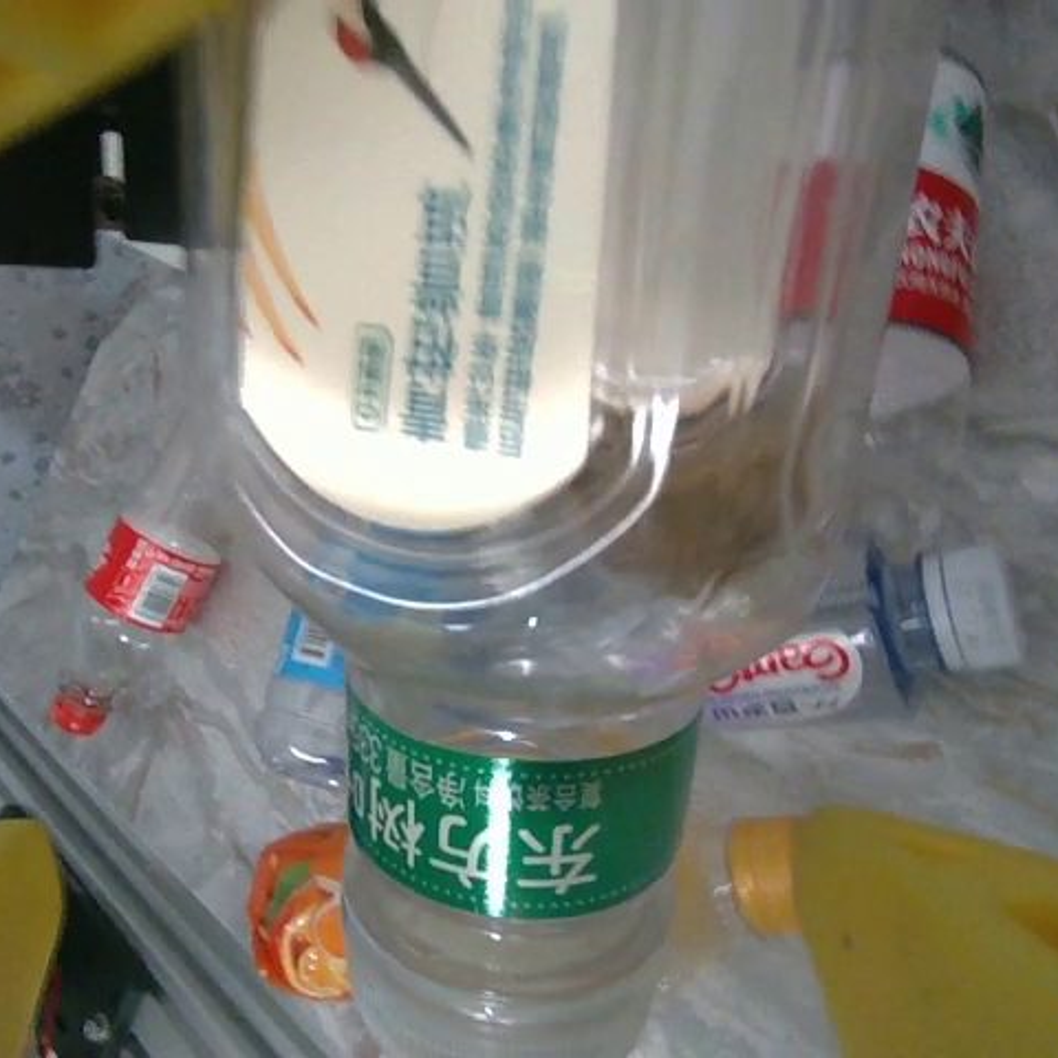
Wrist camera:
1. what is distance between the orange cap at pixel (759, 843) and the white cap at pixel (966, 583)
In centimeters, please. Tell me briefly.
About 8.7 cm.
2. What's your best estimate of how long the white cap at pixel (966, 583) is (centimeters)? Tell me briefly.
Somewhere around 3.1 cm.
